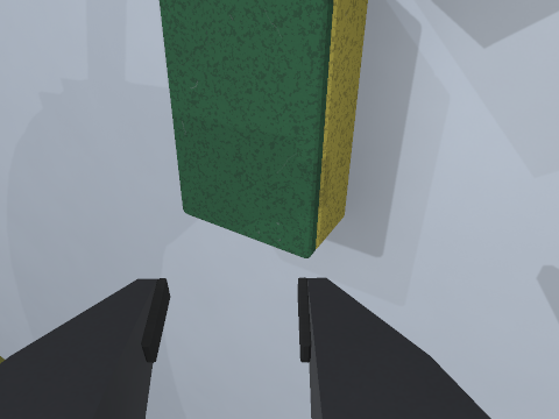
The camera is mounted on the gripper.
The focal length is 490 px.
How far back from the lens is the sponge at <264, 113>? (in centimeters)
17.5 centimeters
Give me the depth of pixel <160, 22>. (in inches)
8.9 inches
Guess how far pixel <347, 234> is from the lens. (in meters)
0.230 meters
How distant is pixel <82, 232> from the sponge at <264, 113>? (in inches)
9.2 inches
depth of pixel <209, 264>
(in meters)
0.296 meters
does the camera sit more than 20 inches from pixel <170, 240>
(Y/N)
N
